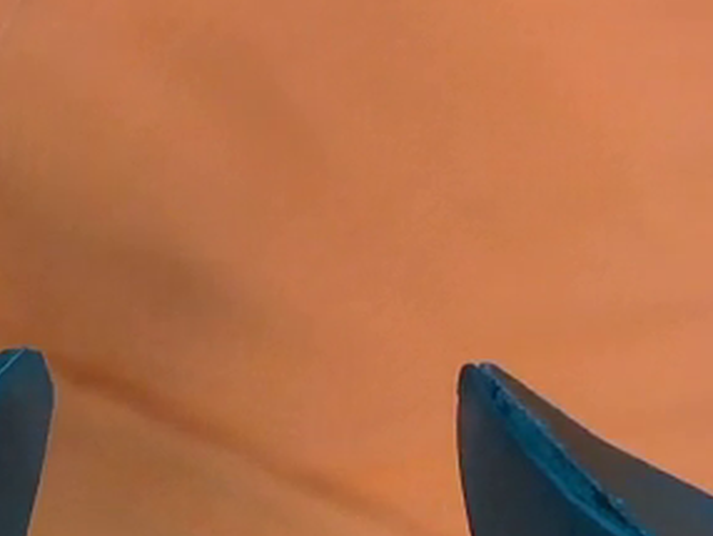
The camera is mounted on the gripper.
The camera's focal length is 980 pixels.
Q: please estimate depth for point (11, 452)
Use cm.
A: 12.9 centimeters
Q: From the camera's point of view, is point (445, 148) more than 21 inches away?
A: nope
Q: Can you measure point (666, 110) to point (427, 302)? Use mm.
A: 91 millimeters
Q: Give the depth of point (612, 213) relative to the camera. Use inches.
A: 11.2 inches
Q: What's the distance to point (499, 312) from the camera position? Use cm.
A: 27.3 centimeters
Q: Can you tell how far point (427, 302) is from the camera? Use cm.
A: 26.1 centimeters
